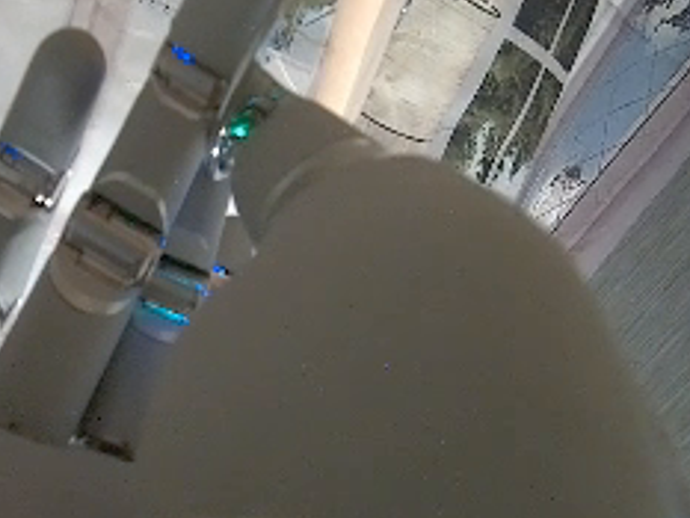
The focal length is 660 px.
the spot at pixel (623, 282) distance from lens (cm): 206.5
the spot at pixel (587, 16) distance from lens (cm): 76.8
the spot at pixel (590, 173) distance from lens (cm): 97.7
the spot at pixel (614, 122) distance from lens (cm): 95.0
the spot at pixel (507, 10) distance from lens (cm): 63.6
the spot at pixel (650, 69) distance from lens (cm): 92.7
